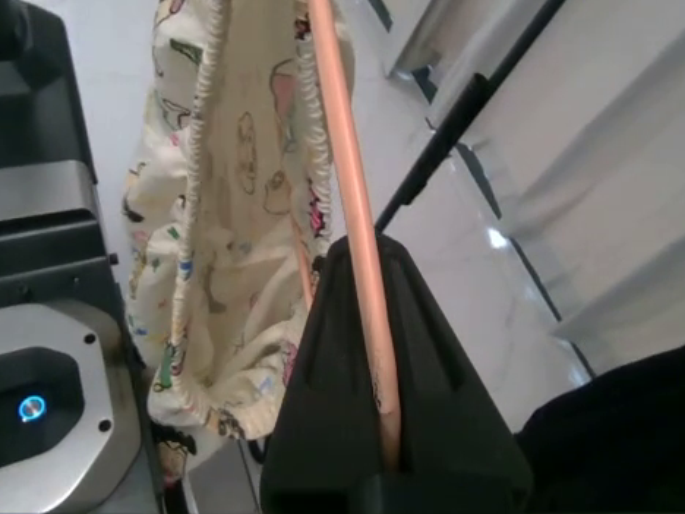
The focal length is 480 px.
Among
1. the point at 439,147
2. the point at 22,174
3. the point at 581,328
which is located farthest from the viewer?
the point at 581,328

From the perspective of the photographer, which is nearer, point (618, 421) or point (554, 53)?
point (618, 421)

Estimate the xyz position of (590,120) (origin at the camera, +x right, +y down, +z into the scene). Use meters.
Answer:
(0.719, -0.395, 1.398)

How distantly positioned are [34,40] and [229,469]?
65.3 centimetres

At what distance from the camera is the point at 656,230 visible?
1319mm

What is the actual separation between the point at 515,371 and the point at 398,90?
1243 millimetres

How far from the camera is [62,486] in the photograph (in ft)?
0.88

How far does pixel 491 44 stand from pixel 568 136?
0.43 meters

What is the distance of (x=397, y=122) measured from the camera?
6.260 feet

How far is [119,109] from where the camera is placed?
1422 mm

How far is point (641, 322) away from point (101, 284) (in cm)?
147.4

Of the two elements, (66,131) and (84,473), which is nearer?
(84,473)

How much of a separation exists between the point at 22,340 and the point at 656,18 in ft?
4.97

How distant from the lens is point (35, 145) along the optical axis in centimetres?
38.0

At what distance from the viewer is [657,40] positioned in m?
1.22

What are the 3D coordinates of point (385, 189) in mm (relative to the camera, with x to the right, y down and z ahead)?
(148, -235, 1670)

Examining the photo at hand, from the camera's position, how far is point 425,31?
1.93m

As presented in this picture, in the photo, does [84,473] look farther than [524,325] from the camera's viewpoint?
No

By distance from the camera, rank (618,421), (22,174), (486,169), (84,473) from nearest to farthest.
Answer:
(84,473)
(22,174)
(618,421)
(486,169)

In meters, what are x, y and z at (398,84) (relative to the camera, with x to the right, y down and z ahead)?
(0.240, -0.745, 2.059)

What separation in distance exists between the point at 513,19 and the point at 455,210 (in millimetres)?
647

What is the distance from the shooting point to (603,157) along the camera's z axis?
1.42 m

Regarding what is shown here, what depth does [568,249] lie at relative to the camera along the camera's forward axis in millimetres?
1575
